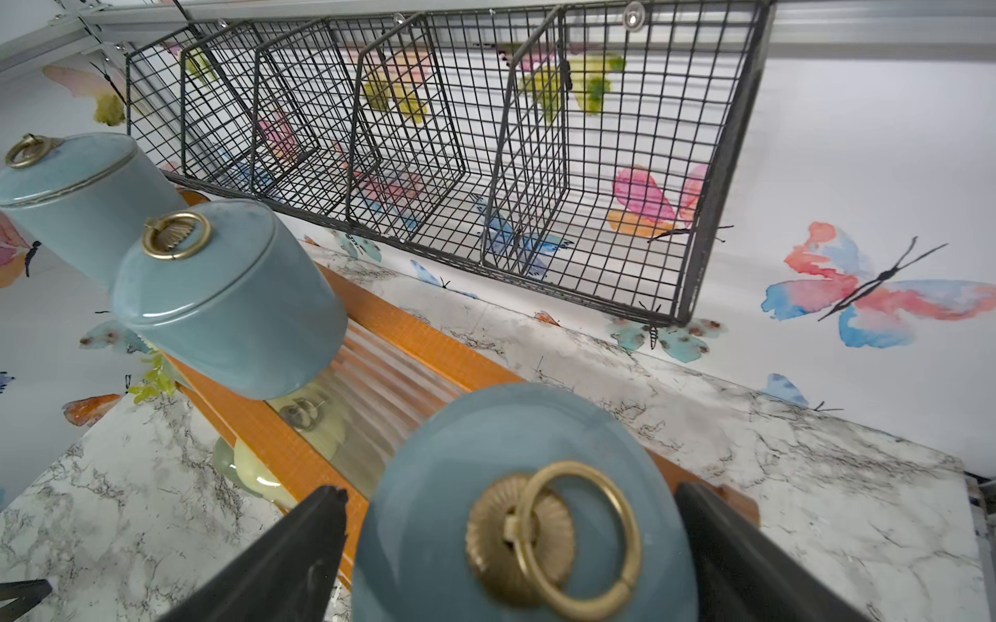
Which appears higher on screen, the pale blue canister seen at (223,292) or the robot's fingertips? The pale blue canister seen at (223,292).
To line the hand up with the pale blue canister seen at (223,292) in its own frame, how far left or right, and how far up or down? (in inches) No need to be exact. Left by 5in / up by 1in.
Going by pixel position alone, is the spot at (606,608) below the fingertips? Yes.
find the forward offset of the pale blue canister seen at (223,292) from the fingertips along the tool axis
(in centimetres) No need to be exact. About 7cm.
